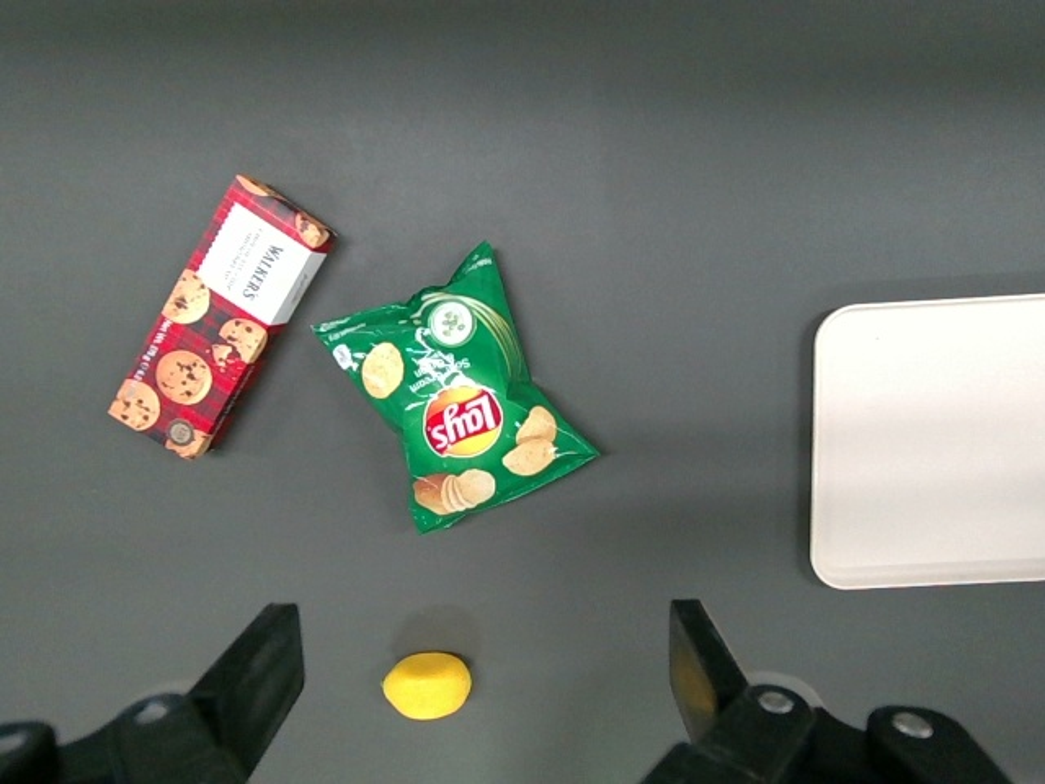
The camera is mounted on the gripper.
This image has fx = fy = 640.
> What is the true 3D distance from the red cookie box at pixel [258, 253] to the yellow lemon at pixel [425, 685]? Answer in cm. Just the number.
38.9
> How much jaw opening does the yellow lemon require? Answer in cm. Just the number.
5.7
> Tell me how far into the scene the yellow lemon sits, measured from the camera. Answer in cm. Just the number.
55.8
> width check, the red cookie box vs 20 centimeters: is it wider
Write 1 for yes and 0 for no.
0
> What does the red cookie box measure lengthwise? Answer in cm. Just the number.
22.2
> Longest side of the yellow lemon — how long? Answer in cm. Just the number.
7.9
